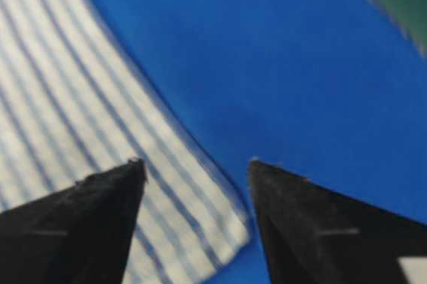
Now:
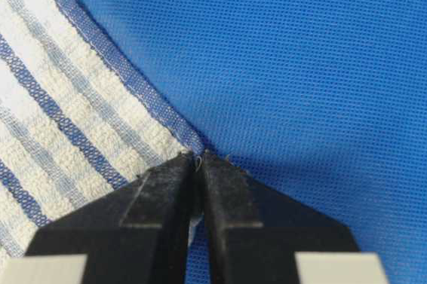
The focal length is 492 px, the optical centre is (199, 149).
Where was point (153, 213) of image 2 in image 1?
on the gripper
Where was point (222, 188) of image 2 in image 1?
on the gripper
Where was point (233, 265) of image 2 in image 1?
on the gripper
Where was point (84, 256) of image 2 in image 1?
on the gripper
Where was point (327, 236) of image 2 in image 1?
on the gripper
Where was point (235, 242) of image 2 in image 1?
on the gripper
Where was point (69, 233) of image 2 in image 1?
on the gripper
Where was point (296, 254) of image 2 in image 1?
on the gripper
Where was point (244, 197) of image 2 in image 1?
on the gripper
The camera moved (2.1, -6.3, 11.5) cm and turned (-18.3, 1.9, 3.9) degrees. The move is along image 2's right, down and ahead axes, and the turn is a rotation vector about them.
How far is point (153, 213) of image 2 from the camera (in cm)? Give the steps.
Match in image 1: it moves with the camera, so can't triangulate
Estimated depth: about 9.8 cm
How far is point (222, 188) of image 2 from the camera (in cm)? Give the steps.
Match in image 1: it moves with the camera, so can't triangulate
Estimated depth: about 11.6 cm
